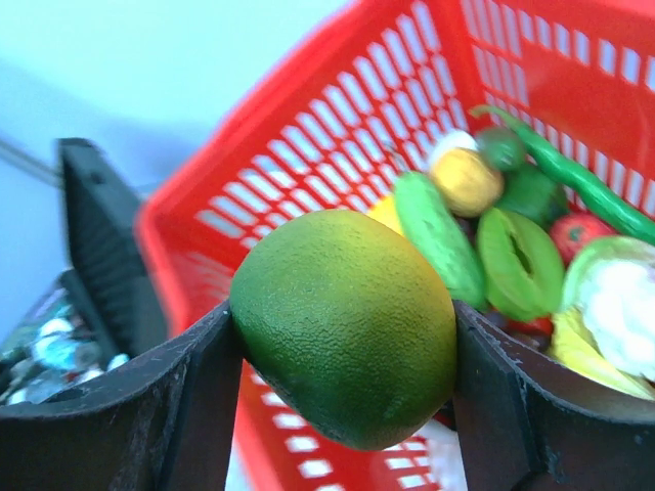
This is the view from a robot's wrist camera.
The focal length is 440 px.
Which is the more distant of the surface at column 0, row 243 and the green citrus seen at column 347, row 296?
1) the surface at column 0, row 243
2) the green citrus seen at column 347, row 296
1
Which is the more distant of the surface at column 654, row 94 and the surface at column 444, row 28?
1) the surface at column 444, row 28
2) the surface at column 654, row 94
1
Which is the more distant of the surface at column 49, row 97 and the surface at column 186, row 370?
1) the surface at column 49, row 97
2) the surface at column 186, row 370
1
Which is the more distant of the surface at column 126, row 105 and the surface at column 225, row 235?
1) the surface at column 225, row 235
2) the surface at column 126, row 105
2
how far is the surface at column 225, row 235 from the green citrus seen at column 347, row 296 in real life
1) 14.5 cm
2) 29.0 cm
2
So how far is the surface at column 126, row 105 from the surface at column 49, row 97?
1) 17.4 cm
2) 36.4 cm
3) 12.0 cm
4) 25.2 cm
3
